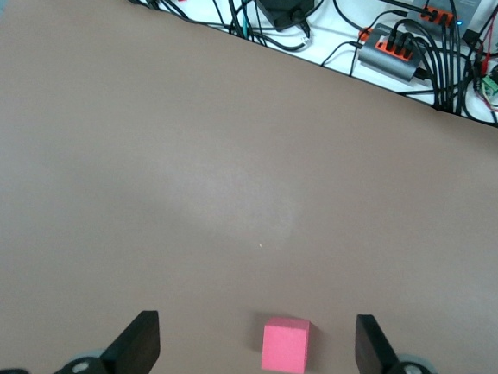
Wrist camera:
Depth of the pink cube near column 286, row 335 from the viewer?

46.0 centimetres from the camera.

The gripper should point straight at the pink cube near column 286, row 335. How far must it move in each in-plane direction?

The move is 2.1 centimetres to the right and 14.2 centimetres down.

